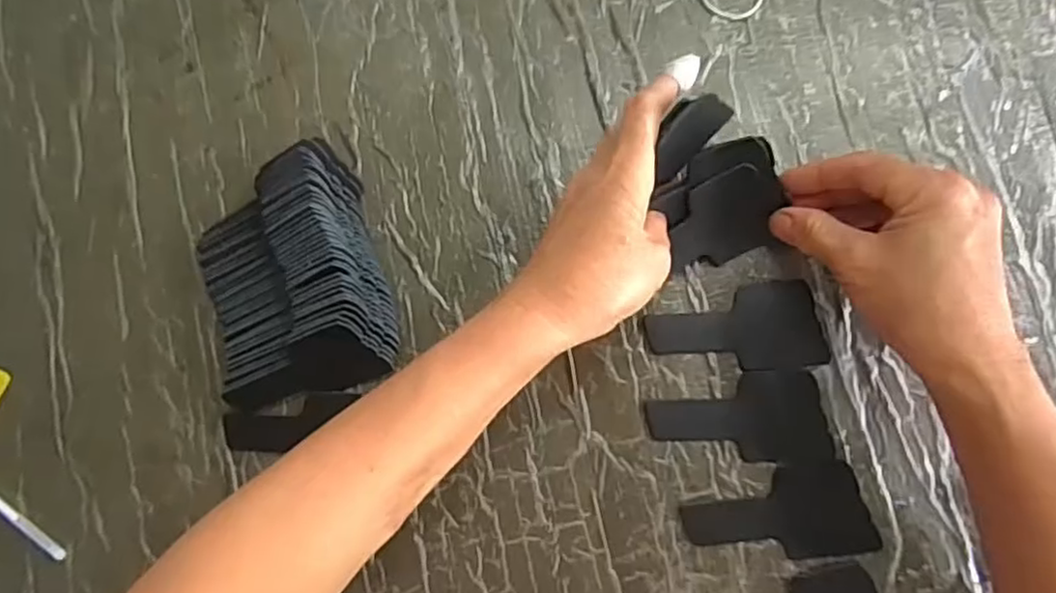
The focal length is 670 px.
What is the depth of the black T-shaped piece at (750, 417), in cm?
35.7
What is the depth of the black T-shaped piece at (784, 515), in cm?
34.7
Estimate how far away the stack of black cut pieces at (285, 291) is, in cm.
38.8
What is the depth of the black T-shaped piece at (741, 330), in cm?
36.3
